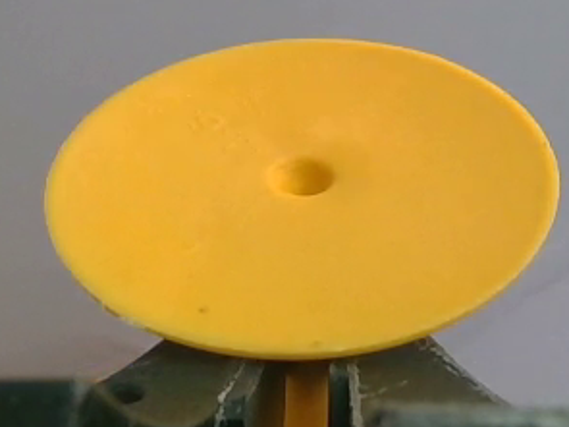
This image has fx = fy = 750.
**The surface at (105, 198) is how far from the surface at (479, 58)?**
My estimate is 30.9 inches.

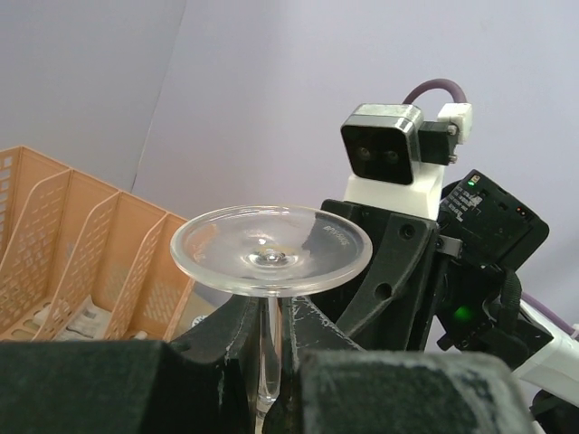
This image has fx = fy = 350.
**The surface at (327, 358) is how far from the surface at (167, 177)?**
My estimate is 34.0 inches.

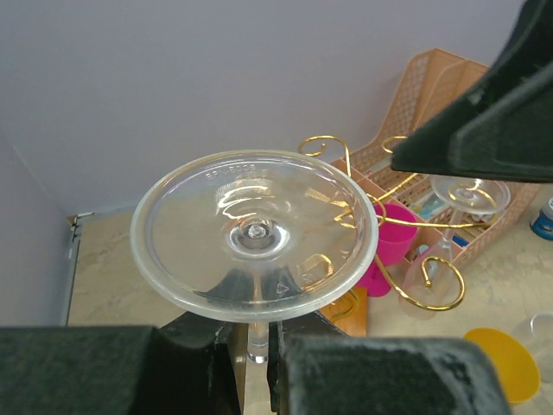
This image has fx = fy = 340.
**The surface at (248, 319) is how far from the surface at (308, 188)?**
My estimate is 2.0 inches.

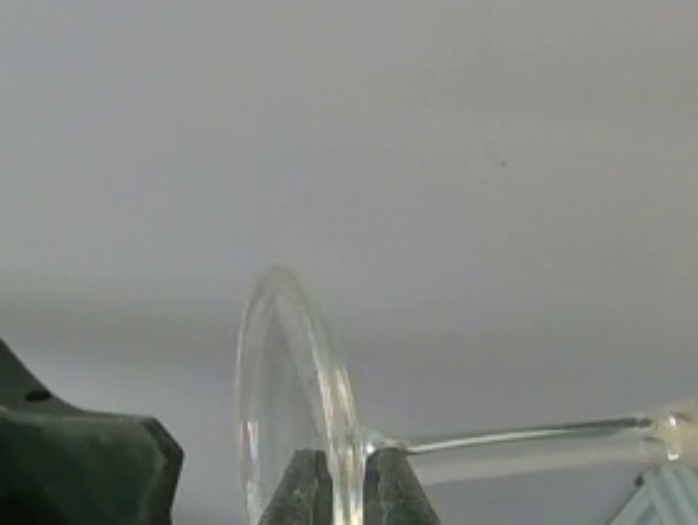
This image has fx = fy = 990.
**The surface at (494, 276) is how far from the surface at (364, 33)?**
My estimate is 6.7 inches.

